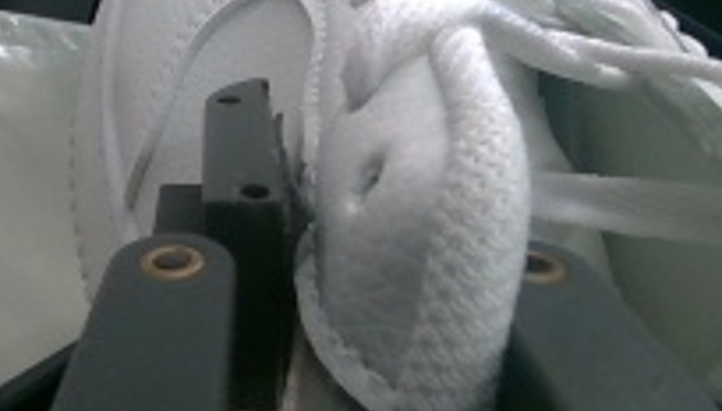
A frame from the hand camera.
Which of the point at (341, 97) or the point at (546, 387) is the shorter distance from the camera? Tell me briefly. The point at (546, 387) is nearer the lens.
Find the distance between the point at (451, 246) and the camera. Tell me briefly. 7.4 centimeters, roughly.
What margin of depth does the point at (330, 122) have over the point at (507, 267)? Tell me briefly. 2.1 centimeters farther.
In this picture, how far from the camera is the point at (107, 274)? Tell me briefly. Looks like 7.2 centimeters.
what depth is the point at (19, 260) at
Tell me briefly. Approximately 25.9 centimeters.
